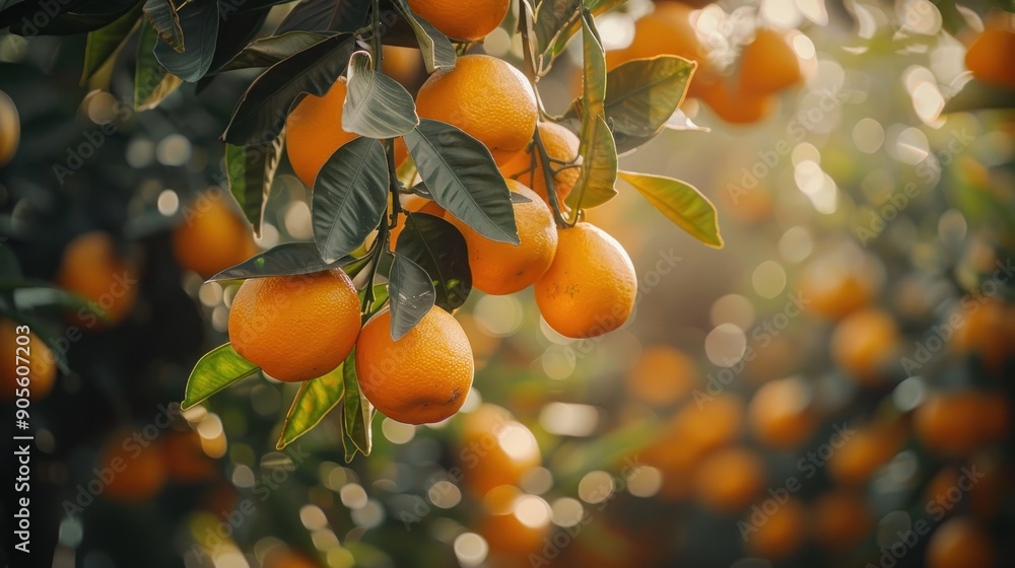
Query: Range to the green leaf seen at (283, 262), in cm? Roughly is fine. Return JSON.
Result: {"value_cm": 62}
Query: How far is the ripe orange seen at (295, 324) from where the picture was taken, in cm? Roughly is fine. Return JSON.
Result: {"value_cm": 63}
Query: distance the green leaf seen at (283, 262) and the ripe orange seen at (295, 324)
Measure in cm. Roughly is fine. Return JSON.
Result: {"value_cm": 4}
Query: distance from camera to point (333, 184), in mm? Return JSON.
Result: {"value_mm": 609}
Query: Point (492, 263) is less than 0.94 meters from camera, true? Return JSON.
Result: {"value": true}
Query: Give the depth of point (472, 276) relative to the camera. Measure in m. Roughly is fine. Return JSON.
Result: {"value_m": 0.69}
